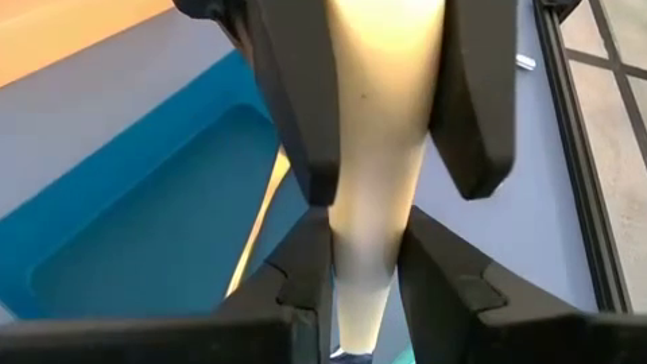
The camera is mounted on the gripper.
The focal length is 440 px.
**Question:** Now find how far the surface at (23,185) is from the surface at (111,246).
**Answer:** about 8.6 centimeters

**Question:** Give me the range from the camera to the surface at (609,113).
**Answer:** about 187.6 centimeters

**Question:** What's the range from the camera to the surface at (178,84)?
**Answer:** about 41.4 centimeters

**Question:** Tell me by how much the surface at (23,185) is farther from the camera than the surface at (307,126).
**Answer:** about 27.0 centimeters

